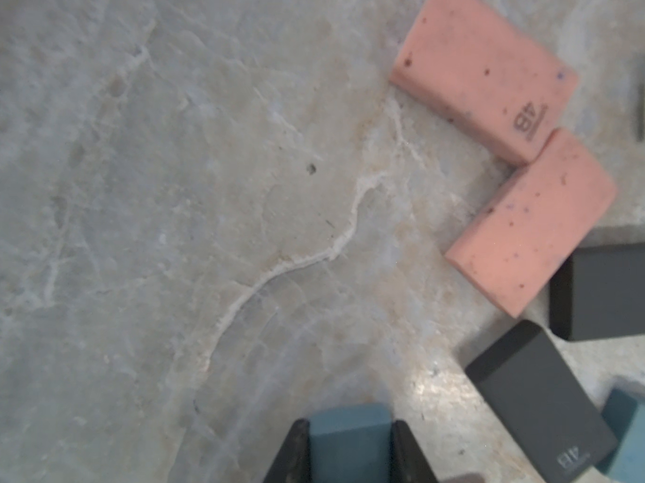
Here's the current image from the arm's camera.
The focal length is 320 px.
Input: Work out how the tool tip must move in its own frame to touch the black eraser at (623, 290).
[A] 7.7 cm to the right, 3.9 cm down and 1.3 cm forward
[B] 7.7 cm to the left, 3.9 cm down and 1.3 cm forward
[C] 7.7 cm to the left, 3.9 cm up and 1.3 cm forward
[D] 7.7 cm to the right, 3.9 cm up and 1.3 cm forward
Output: D
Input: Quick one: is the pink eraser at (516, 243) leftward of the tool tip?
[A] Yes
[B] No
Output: B
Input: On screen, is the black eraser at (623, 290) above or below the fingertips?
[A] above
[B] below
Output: A
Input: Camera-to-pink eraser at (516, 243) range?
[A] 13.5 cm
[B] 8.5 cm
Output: B
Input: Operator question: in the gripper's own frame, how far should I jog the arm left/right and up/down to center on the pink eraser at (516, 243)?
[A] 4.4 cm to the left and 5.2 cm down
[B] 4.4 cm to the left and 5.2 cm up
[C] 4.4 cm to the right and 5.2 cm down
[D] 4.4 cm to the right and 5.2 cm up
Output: D
